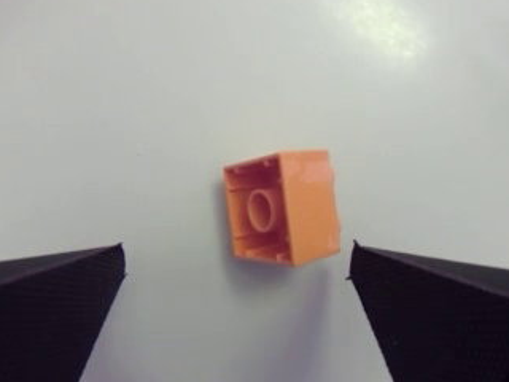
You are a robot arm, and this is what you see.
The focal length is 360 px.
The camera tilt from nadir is 1°.
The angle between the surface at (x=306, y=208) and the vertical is 62°.
